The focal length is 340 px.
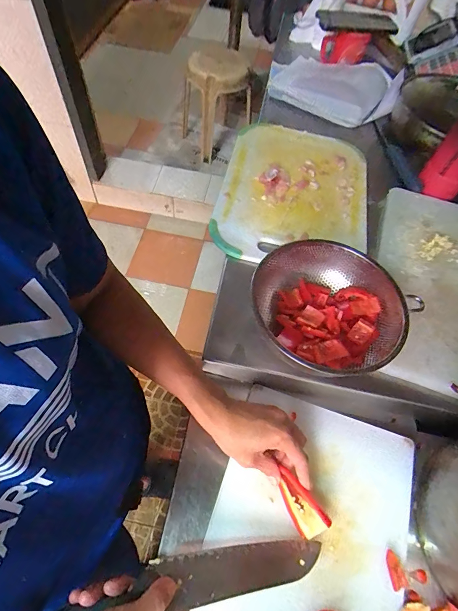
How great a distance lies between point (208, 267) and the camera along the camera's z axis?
4.999 ft

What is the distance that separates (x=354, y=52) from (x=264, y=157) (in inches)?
14.50

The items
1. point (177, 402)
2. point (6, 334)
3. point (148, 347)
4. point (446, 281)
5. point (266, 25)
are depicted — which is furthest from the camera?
point (266, 25)

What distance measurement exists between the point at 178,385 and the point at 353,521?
0.247m

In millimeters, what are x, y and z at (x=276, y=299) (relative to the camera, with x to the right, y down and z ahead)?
(66, -7, 468)

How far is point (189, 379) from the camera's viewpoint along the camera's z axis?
35.9 cm

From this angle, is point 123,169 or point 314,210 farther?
point 123,169

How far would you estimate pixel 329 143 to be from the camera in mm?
672

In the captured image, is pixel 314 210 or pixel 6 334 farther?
pixel 314 210

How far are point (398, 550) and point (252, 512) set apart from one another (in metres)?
0.161

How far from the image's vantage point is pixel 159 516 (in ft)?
3.355

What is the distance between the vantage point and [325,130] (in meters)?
0.722

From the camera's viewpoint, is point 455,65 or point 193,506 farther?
point 455,65

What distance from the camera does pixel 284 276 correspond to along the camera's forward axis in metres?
0.480

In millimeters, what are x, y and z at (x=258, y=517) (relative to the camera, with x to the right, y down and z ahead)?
(33, 239, 366)

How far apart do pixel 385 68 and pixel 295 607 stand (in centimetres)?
100.0

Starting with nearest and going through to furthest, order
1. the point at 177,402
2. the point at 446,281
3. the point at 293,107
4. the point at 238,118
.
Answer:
the point at 446,281 < the point at 293,107 < the point at 177,402 < the point at 238,118

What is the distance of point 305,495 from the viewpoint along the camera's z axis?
355 mm

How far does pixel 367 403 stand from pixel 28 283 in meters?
0.414

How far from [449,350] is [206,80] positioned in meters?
1.468

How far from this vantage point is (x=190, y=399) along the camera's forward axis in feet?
1.154

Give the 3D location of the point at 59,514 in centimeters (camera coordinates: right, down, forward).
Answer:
(-12.7, 15.6, 23.8)

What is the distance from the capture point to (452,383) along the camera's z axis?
431 millimetres
